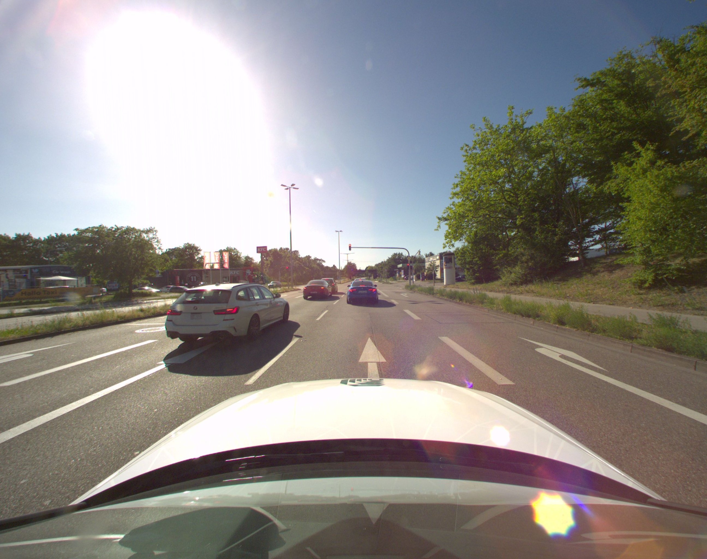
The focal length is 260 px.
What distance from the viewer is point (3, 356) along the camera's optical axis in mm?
5749

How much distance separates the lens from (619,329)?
584 cm

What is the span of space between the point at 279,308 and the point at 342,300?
31.5 ft

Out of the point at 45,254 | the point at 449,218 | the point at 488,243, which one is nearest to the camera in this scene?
the point at 449,218

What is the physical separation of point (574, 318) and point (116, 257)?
3765 cm

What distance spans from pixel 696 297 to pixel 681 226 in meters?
2.75

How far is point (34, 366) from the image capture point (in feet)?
16.1

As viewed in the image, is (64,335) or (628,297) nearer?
(64,335)

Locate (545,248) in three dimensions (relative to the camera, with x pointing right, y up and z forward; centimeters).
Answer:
(1269, 195, 1790)

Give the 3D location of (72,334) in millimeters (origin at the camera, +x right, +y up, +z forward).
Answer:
(-8621, -1687, 7969)

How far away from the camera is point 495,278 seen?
79.4ft

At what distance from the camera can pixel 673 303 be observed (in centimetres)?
858

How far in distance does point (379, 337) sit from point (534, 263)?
52.4ft

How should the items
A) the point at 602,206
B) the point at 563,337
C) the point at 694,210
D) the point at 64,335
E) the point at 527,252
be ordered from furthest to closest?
the point at 527,252 → the point at 602,206 → the point at 694,210 → the point at 64,335 → the point at 563,337

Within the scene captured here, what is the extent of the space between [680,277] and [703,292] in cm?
172

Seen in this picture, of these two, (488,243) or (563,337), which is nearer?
(563,337)

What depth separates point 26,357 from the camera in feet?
18.4

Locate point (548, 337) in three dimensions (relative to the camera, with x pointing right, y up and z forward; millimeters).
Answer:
(4787, -1478, 6677)

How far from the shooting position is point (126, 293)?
30378 millimetres

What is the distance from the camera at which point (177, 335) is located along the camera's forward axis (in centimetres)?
552

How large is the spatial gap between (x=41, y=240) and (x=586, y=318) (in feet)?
356

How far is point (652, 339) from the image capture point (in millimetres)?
5048
